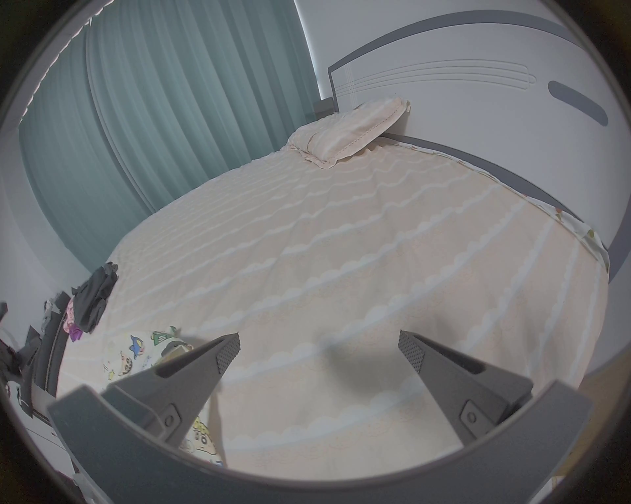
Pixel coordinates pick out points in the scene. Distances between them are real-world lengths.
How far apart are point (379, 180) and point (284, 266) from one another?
296mm

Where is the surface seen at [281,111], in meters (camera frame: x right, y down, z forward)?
(-0.277, -1.154, 1.133)

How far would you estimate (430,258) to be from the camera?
195mm

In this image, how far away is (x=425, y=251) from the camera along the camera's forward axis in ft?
0.670

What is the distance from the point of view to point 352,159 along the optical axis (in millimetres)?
509

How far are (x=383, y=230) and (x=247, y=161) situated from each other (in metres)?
1.399

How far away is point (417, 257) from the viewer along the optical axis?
202 mm

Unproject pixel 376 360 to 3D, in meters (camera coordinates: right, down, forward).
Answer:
(0.058, 0.102, 0.138)

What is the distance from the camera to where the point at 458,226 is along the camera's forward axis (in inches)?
8.47

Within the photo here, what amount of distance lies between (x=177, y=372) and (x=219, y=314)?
0.680 ft

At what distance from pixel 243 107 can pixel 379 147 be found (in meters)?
1.141

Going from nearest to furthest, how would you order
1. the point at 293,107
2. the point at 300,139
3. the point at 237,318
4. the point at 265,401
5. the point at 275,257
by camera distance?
the point at 265,401 → the point at 237,318 → the point at 275,257 → the point at 300,139 → the point at 293,107

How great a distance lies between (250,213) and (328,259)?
10.80 inches

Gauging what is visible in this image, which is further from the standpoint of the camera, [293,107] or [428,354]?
[293,107]

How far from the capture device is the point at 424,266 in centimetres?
19.0

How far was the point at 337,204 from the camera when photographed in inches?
13.29

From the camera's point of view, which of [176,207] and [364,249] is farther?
[176,207]

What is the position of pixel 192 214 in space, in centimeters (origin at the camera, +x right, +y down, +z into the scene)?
(-50.0, -15.7, 59.1)

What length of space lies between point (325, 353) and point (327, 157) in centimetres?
56.6

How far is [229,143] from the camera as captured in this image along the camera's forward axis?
43.86 inches

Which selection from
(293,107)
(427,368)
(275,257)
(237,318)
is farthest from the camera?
(293,107)

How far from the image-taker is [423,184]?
315mm

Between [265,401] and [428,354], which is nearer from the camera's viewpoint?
[428,354]
